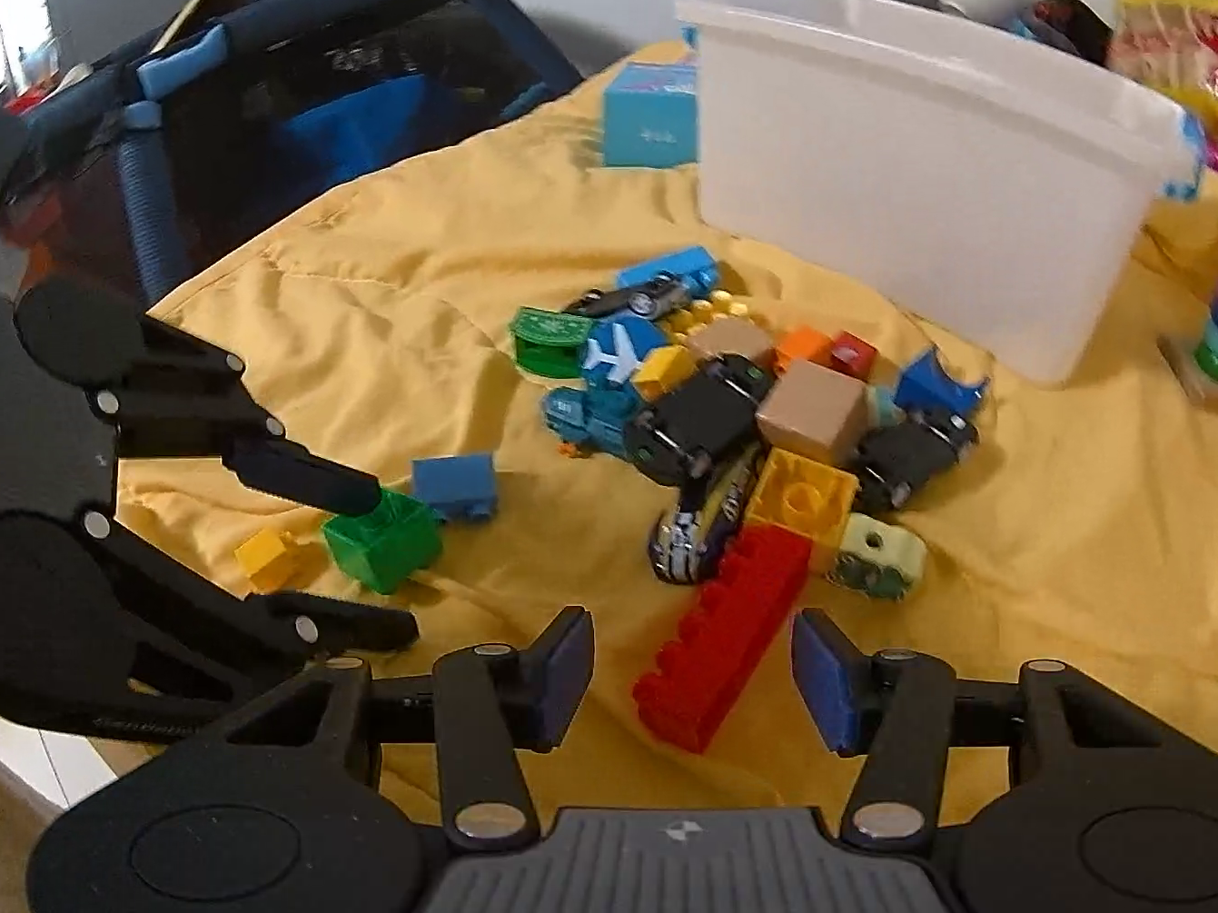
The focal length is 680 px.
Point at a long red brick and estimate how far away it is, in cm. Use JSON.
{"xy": [730, 645], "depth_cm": 19.2}
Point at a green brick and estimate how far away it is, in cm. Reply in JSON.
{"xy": [385, 540], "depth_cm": 21.4}
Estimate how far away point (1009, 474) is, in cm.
26.9
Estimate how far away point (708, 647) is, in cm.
19.2
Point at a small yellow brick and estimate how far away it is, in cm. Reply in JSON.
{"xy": [267, 559], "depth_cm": 21.5}
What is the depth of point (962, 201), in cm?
28.3
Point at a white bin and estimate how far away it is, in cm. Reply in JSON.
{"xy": [912, 173], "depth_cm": 29.1}
